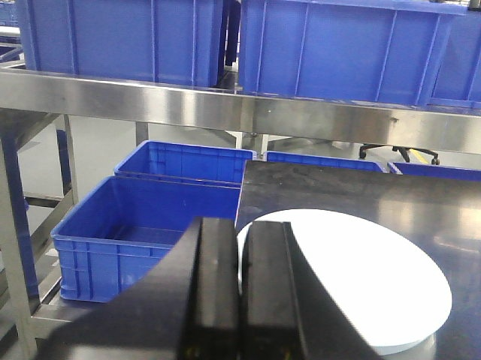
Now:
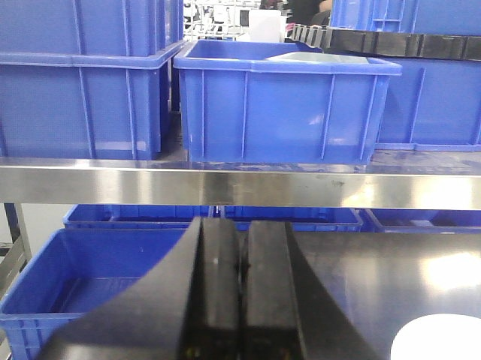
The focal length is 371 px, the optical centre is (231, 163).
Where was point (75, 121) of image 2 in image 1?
[142, 45]
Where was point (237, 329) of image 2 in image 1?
on the gripper
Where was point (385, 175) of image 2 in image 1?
[443, 114]
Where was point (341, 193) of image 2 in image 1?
[394, 130]
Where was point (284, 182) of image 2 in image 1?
[335, 114]
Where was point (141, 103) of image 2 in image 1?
[204, 30]
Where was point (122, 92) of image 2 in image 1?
[187, 19]
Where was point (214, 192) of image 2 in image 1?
[264, 120]
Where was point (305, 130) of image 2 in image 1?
[361, 68]
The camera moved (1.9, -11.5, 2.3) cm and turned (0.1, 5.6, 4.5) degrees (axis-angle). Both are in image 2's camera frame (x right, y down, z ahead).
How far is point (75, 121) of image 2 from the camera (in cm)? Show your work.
Same point in image 1: (142, 45)
Lens distortion: small
Without the rotation = (142, 45) rotated by (-0.1, -5.6, -4.5) degrees = (93, 51)
Parallax in y = 51 - 121 = -70 px
Pixels from centre = 51 - 163 = -112 px
Depth = (focal length · move down - pixels from centre · move ahead) / parallax = (371 · (-11.5) - (-112) · 2.3) / (-70) = (-4266.5 - (-257.6)) / (-70) = -4008.9 / (-70) = 57.3 cm
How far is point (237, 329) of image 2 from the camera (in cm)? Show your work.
Same point in image 1: it moves with the camera, so can't triangulate
Depth by eye ≈ 7.8 cm
